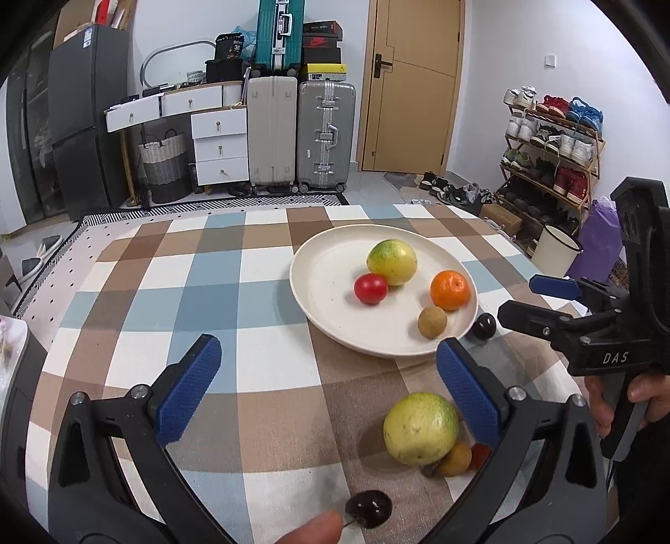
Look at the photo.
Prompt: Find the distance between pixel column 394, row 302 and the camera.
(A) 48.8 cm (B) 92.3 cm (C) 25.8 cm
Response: C

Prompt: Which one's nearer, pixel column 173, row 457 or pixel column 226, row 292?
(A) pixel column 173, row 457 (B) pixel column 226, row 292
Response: A

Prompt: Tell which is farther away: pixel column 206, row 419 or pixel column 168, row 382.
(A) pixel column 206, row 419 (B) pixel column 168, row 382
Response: A

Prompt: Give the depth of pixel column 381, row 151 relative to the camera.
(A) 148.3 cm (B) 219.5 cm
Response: B

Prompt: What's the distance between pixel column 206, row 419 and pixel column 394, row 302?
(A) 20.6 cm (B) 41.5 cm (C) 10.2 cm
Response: A

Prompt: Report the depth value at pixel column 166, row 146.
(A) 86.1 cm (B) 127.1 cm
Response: B

